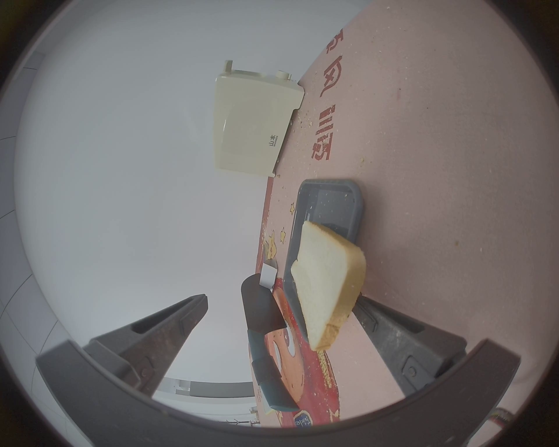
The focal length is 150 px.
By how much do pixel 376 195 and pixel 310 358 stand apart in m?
0.187

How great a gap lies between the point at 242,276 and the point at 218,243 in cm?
17.5

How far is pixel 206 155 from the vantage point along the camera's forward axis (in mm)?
425

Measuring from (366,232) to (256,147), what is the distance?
0.303m

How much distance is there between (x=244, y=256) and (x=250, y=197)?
0.752 feet

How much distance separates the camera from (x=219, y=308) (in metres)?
0.643

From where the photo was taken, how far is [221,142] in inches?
11.66

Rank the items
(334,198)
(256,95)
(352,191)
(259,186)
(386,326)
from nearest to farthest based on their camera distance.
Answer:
(386,326), (352,191), (334,198), (256,95), (259,186)

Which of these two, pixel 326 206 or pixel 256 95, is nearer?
pixel 326 206

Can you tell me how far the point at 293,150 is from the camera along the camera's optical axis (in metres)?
0.266

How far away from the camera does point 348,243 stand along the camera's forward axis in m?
0.085

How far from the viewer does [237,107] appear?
237mm

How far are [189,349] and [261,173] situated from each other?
116.7 cm

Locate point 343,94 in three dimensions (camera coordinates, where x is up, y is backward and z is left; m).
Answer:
(0.132, -0.120, -0.066)

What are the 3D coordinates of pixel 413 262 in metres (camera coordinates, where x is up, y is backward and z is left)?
(-0.021, -0.062, -0.070)

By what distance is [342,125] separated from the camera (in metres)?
0.126

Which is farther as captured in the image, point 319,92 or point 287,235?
point 287,235

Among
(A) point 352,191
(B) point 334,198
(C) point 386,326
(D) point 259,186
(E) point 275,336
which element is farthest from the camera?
(D) point 259,186

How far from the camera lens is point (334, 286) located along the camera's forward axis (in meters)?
0.079

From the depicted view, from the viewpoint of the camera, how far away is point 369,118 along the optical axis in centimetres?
9.3

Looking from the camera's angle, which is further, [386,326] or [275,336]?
[275,336]

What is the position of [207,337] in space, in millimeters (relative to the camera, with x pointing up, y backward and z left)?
(-668, -709, 421)

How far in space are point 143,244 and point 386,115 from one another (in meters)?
0.733
